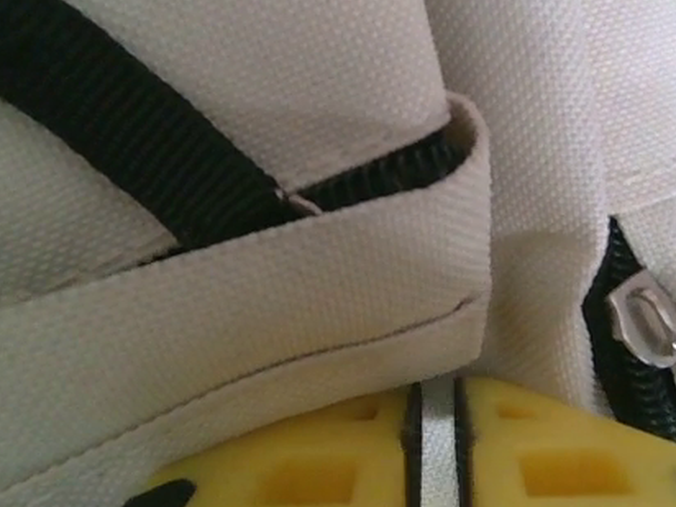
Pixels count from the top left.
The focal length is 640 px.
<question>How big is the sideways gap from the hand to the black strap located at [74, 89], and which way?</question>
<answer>Left: 37 millimetres</answer>
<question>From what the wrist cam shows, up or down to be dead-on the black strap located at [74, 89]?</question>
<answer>Up</answer>
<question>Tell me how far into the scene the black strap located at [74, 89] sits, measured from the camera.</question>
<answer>63 millimetres</answer>
